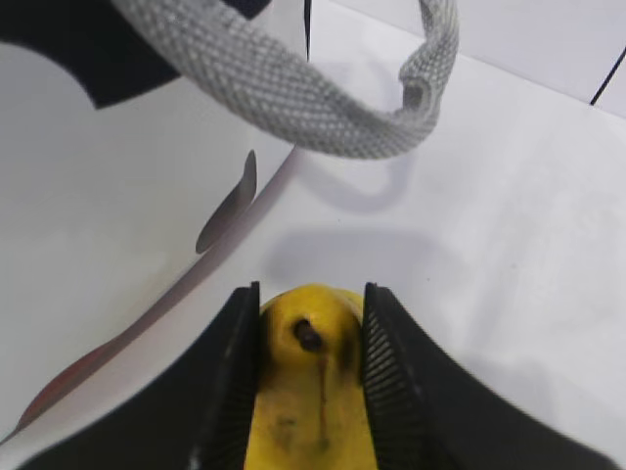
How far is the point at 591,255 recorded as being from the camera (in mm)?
266

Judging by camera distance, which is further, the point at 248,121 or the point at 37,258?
the point at 37,258

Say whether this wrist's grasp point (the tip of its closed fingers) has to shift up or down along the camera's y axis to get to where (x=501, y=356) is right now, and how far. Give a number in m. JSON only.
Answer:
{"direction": "down", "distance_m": 0.036}

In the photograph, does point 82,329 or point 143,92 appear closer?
point 143,92

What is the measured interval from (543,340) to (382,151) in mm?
164

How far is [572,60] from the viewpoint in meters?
0.372

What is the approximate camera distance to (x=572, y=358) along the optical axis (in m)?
0.218

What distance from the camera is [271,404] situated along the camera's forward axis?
107 millimetres

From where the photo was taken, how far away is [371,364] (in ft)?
0.343

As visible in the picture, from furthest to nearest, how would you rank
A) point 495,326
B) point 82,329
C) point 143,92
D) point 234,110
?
point 495,326 → point 82,329 → point 143,92 → point 234,110

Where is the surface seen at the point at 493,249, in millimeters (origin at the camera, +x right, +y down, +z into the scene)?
(96, 17, 260)

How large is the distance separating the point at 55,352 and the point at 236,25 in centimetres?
13.3

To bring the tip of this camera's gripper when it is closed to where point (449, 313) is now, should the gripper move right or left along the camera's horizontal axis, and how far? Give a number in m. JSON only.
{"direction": "right", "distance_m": 0.064}

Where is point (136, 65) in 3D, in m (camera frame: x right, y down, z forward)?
(-0.043, -0.036, 0.115)

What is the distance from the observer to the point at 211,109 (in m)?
0.156

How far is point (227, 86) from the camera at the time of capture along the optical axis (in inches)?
3.44

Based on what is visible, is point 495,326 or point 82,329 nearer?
point 82,329

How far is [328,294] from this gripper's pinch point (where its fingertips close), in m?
0.011

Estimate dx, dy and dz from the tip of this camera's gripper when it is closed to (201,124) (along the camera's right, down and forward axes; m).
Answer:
(-0.036, -0.055, 0.034)

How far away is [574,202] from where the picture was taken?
0.297 metres

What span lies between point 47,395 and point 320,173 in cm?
17.5

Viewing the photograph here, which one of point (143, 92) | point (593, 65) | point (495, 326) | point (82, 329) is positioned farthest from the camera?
point (593, 65)

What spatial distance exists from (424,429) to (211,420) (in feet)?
0.095

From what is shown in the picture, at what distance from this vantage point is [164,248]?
0.572ft

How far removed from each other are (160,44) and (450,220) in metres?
0.218

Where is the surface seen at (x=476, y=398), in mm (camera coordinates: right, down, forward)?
(24, 27, 73)

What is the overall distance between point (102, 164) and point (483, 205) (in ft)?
0.725
